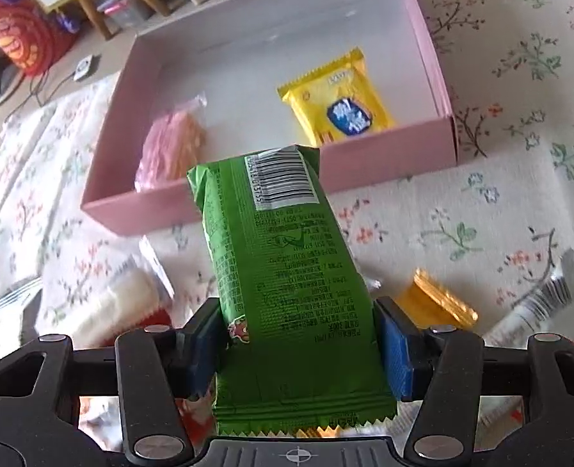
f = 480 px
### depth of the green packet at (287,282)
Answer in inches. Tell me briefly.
The camera sees the green packet at (287,282) at a depth of 4.9in.

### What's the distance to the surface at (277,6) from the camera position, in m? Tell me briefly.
The distance between the lens and the surface at (277,6) is 0.386m.

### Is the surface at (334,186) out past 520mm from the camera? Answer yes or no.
No

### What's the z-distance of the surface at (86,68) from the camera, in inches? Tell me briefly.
The surface at (86,68) sits 48.7in from the camera.

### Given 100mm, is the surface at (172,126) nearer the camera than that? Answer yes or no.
No

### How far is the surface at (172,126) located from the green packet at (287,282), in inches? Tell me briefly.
The Euclidean distance from the surface at (172,126) to the green packet at (287,282) measures 10.0in.

